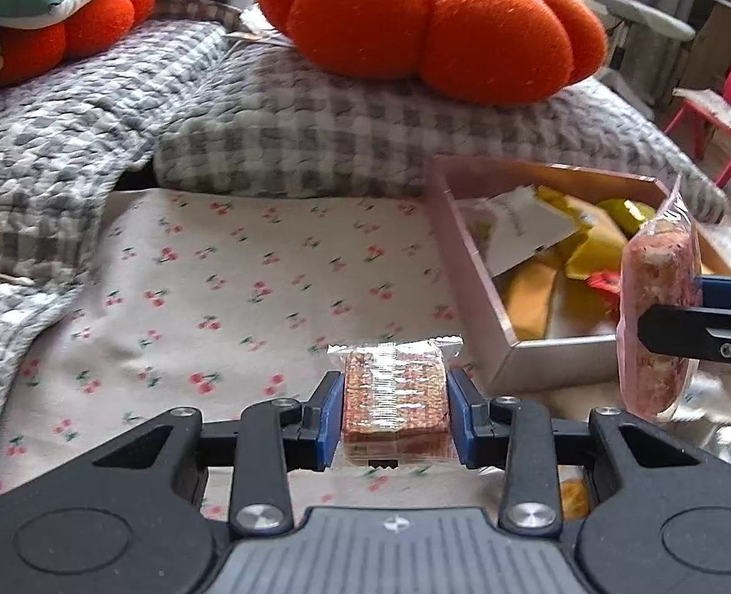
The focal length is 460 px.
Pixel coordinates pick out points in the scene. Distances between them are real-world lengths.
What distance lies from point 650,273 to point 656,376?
0.042 metres

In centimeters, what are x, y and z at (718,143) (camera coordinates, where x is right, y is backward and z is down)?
(151.4, -147.1, -64.6)

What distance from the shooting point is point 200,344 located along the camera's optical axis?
0.876 ft

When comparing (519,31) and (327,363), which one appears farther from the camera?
(519,31)

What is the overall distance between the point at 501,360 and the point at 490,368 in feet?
0.057

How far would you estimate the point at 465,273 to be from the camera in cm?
29.1

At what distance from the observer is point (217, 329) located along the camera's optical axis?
0.911ft

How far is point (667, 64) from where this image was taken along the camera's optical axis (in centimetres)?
166.3

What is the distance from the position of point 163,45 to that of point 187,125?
0.824ft

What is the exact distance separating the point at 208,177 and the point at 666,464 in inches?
14.16

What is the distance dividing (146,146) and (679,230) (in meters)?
0.411

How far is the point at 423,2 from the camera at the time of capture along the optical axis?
314 millimetres

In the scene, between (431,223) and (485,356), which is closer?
(485,356)

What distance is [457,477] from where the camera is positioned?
0.225m

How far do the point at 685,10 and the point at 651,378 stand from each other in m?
2.365

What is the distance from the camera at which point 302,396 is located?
0.822ft

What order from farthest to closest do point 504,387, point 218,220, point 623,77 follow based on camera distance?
1. point 623,77
2. point 218,220
3. point 504,387

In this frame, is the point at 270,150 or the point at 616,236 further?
the point at 270,150

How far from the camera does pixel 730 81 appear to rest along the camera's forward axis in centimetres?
118.9

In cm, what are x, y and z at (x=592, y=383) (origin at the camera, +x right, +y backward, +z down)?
(14.5, -26.7, 5.7)

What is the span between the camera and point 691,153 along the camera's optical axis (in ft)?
4.817

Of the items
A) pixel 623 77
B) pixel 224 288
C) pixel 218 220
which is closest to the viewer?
pixel 224 288

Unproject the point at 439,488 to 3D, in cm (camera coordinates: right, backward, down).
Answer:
(3.7, -22.0, 9.9)
